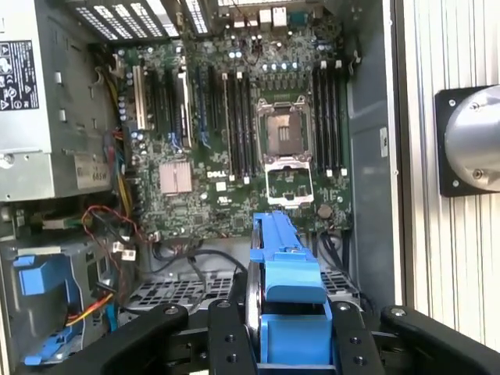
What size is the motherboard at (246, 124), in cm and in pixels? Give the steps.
Physical size ≈ 31.5 cm
Endpoints: (126, 132), (346, 119)
Apparent size = √((346 − 126)² + (132 − 119)²) = 220 px
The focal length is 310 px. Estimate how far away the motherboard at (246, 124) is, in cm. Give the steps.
Depth = focal length × physical size ÷ apparent size = 310 × 31.5 ÷ 220 = 44.4 cm
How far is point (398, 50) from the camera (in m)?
0.30
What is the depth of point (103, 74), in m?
0.41
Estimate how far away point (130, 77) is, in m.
0.43
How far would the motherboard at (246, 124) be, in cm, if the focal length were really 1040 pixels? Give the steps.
Depth = focal length × physical size ÷ apparent size = 1040 × 31.5 ÷ 220 = 148.9 cm
